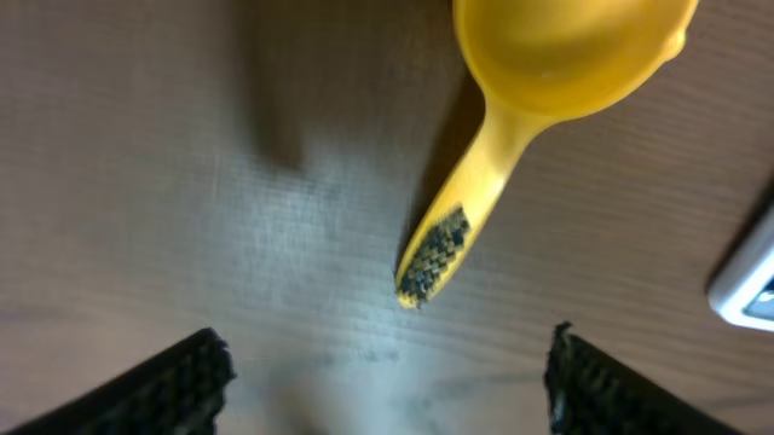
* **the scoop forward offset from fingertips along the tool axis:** 7 cm.
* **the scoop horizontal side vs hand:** Right.
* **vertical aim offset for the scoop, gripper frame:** 6 cm up.
